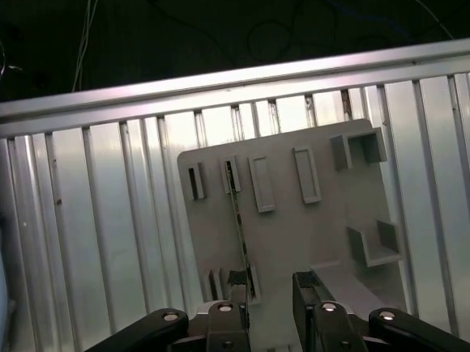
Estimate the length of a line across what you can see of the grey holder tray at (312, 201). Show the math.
Physical span ≈ 20.0 cm
Edges: (196, 257), (389, 221)
Span in the image = √((389 - 196)² + (257 - 221)²) = 196 px
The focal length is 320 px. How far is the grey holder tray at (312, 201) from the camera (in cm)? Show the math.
Depth = focal length · physical span / span in the image = 320 · 20.0 / 196 = 32.7 cm
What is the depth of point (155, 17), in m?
1.160
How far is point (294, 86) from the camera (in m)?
0.345
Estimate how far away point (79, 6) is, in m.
1.166
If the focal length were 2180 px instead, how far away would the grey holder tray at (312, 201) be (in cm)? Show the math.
Depth = focal length · physical span / span in the image = 2180 · 20.0 / 196 = 222.4 cm
